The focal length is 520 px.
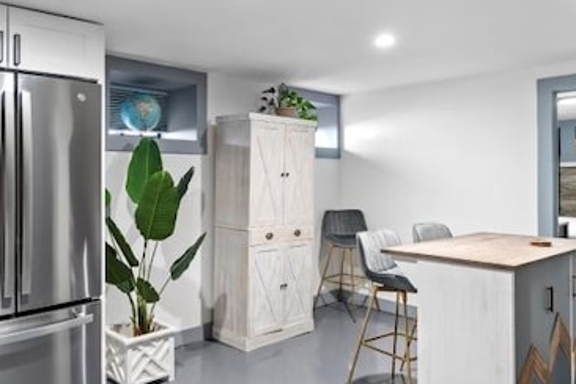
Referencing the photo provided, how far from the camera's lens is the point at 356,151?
582 cm

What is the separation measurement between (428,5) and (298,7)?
69 centimetres

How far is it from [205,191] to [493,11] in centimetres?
257

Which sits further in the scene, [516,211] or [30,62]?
[516,211]

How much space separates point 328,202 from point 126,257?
9.21ft

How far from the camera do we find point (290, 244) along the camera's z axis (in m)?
4.57

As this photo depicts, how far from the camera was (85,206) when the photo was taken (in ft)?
8.93

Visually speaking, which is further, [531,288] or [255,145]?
[255,145]

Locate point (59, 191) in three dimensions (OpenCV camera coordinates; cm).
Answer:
(-118, 0, 259)

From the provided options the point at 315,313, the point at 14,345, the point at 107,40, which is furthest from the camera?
the point at 315,313

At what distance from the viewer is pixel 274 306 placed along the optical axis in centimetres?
443

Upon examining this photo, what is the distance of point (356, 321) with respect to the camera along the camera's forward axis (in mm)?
5132

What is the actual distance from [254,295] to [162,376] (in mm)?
1056

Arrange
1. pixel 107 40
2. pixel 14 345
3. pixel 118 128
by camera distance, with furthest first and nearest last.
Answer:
pixel 118 128
pixel 107 40
pixel 14 345

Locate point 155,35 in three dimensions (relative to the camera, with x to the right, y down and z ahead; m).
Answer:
(-0.87, -1.01, 3.34)

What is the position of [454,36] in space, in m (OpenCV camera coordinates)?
(1.07, -1.01, 3.55)

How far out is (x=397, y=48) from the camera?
12.5 feet

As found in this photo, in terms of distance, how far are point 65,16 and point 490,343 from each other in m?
2.75

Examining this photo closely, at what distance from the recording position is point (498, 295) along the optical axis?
2.51 m

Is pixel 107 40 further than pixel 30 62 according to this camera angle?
Yes

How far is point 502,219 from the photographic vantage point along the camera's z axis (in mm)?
4743

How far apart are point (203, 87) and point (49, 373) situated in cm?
270

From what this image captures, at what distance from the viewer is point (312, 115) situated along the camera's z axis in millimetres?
4880
